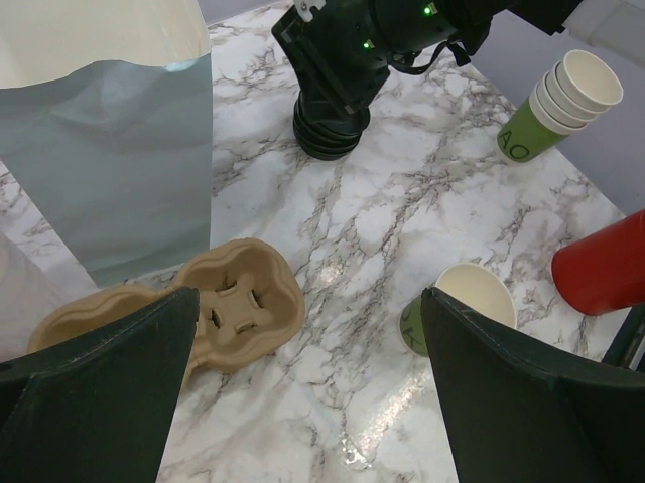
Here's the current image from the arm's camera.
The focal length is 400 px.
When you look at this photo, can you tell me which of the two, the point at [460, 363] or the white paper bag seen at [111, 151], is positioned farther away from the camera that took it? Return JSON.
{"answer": "white paper bag seen at [111, 151]"}
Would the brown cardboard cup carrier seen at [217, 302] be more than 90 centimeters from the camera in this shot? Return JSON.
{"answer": false}
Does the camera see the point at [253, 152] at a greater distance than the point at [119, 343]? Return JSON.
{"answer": true}
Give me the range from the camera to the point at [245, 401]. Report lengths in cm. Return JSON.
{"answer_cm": 38.2}
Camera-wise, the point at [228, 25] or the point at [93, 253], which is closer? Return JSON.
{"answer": "point at [93, 253]"}
